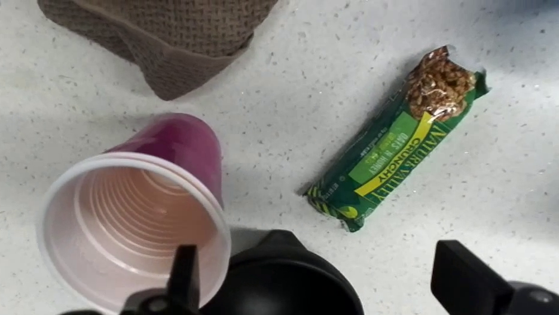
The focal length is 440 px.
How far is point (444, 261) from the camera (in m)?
0.153
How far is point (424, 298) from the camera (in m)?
0.364
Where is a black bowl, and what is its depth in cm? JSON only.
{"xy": [287, 300], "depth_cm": 34.1}
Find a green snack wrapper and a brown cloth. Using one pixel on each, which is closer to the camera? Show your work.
Green snack wrapper: at (394, 143), depth: about 27.5 cm
Brown cloth: at (170, 38), depth: about 23.9 cm
Compare the depths: 23.9 < 27.5
Closer: brown cloth
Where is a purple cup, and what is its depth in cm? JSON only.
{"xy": [134, 221], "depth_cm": 25.5}
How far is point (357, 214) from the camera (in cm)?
30.8
